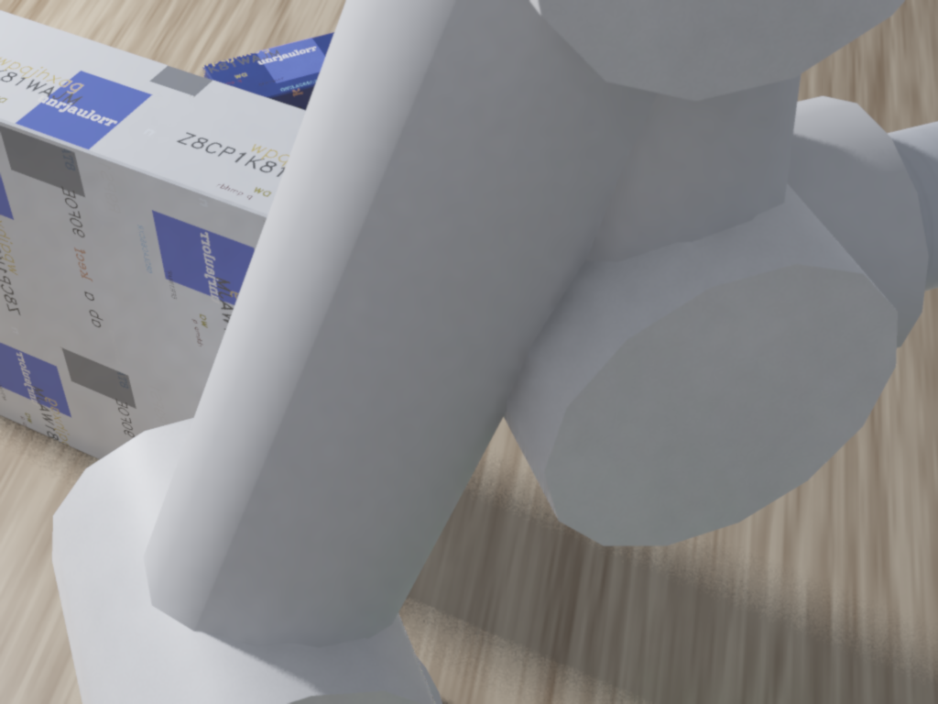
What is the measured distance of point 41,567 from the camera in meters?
0.592

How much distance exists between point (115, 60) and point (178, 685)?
24.9 centimetres

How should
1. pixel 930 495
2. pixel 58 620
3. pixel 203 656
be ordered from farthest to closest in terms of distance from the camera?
1. pixel 930 495
2. pixel 58 620
3. pixel 203 656

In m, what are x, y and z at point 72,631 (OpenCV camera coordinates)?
(-0.124, 0.088, 0.442)

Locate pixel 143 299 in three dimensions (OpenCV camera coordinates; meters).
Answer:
(-0.123, -0.020, 0.532)

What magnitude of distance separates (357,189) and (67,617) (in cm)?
21.0

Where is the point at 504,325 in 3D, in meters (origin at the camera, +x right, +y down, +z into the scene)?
(0.008, -0.006, 0.334)

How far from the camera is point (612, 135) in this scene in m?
0.306

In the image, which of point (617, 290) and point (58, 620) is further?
point (58, 620)

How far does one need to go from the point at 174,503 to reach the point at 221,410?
1.74 inches

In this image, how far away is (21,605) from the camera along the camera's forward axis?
0.579 metres

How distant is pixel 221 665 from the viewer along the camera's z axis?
38.9 cm

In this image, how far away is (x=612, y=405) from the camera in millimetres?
343

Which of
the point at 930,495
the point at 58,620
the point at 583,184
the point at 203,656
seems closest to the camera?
the point at 583,184

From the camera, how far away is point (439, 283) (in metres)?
0.320

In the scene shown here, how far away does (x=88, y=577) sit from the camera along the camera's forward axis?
433 mm

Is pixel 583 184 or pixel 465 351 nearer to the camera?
pixel 583 184

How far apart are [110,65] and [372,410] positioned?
0.805 feet

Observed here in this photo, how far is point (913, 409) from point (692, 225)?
0.365m

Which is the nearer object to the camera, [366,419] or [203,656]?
[366,419]

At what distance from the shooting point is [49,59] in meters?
0.527

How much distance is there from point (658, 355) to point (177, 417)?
0.293 m

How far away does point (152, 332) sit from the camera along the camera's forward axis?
0.544 meters
